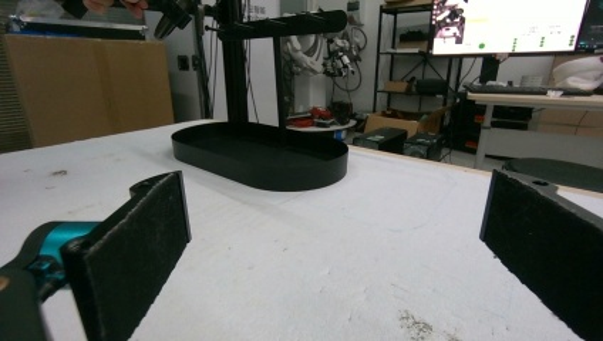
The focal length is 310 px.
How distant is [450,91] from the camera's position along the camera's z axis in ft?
9.617

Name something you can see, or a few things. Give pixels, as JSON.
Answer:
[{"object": "tray", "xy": [285, 166]}]

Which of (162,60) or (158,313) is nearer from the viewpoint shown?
(158,313)

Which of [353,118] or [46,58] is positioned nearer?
[46,58]

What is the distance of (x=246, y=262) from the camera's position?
0.747 ft

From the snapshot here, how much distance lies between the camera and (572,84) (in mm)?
1324

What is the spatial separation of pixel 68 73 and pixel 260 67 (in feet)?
3.188

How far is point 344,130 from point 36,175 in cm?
299.8

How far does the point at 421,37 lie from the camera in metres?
2.888

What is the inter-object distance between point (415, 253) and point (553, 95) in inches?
53.49

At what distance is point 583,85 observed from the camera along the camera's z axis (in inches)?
51.40

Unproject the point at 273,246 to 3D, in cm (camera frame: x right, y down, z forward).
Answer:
(-2.2, 6.1, 24.7)

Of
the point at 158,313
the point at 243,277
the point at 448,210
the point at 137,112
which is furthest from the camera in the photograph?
the point at 137,112

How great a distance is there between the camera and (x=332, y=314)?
181 mm

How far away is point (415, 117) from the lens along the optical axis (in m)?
2.847

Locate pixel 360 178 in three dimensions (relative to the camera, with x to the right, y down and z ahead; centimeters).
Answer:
(7.4, 1.0, 38.6)

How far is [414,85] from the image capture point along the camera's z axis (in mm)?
3009

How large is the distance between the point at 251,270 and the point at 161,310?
6.1 cm
